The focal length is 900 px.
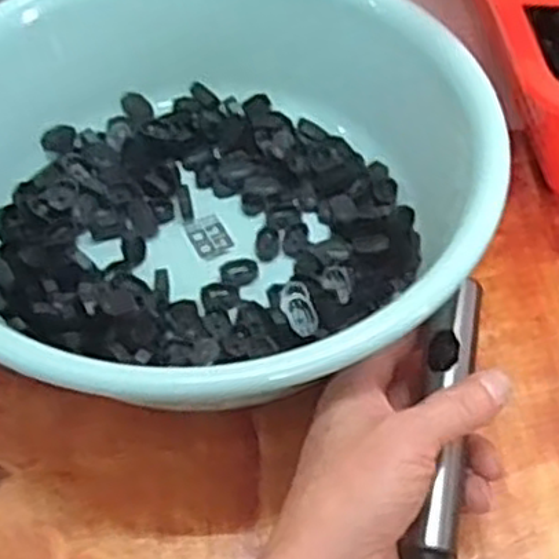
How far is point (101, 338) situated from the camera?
46.2 centimetres

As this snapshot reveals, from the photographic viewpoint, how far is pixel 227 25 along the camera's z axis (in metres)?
0.575

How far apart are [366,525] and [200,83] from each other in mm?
335

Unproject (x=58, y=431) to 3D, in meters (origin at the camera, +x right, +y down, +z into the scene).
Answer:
(-0.114, 0.078, 0.461)

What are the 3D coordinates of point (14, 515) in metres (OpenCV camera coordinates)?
(-0.129, 0.115, 0.434)

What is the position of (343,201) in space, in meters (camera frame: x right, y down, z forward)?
(0.038, -0.045, 0.532)

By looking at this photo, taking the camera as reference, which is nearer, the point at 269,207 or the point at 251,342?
the point at 251,342

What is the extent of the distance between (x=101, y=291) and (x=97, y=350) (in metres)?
0.042

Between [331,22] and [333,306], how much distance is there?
0.582 ft

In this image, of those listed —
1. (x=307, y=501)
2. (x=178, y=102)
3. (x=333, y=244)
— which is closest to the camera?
(x=307, y=501)

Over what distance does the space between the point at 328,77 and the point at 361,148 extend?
0.047m

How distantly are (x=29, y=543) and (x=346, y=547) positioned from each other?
16.8 centimetres

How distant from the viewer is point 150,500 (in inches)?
17.16

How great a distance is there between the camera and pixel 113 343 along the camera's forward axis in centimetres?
46.3

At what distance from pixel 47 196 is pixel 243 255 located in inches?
4.74

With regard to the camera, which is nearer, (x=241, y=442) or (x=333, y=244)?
(x=241, y=442)

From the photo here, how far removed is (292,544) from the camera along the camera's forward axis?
13.52 inches

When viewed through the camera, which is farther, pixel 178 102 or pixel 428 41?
pixel 178 102

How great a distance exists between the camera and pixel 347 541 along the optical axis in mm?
342

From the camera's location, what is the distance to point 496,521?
1.396 ft

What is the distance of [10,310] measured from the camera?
1.509ft

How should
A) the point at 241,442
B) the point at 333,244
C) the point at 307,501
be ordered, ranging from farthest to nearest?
1. the point at 333,244
2. the point at 241,442
3. the point at 307,501

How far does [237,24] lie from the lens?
22.55 inches
